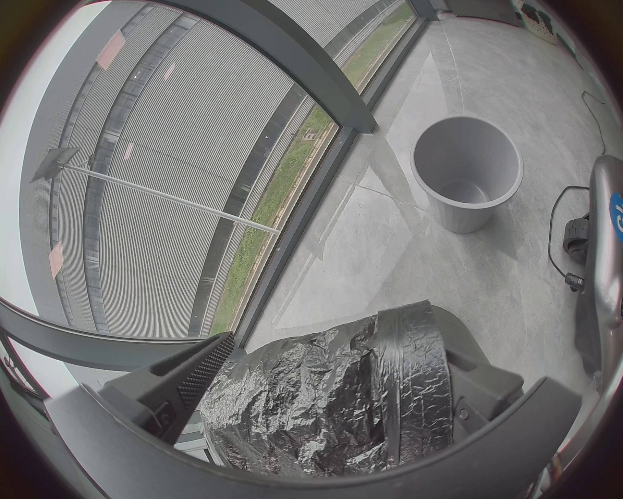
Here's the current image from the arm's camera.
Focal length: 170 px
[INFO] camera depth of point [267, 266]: 87.4 cm
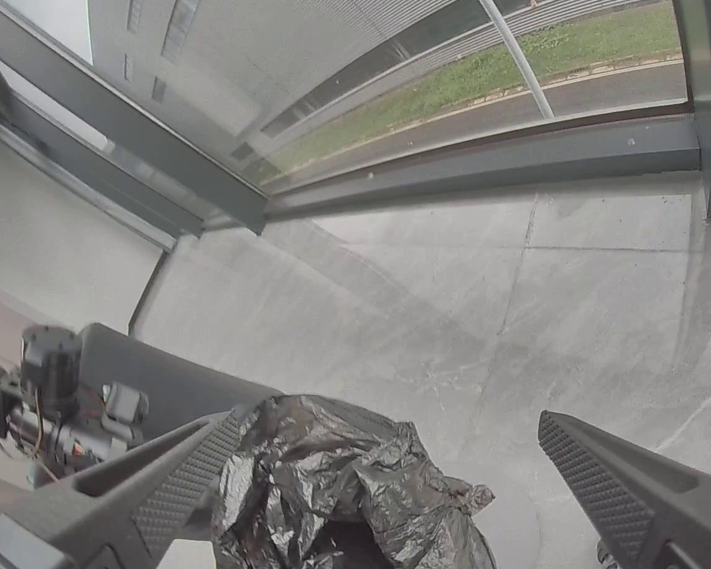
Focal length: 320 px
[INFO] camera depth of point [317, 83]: 59.2 cm
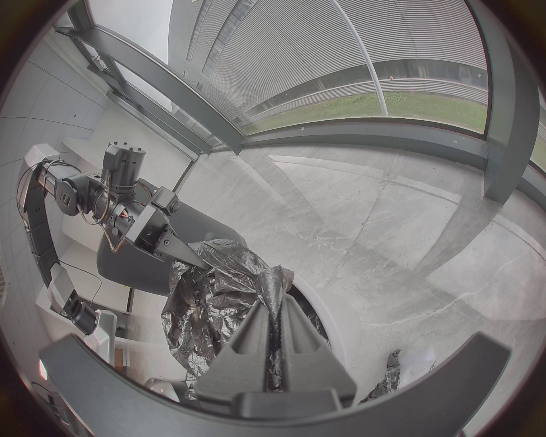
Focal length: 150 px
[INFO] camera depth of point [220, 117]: 99.3 cm
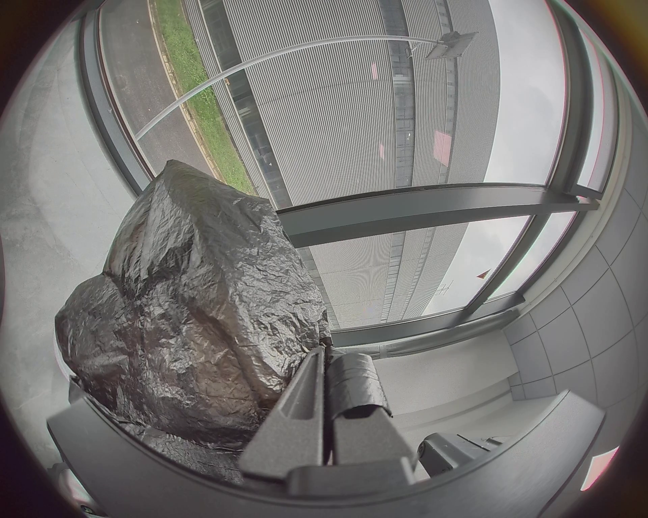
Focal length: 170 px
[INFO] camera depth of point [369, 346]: 177.5 cm
